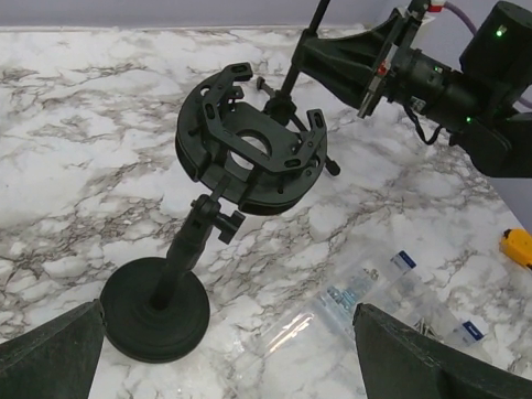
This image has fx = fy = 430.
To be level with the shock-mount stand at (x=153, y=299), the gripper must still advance 6.0 inches.
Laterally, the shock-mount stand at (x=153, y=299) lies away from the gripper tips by 3.2 inches to the left.
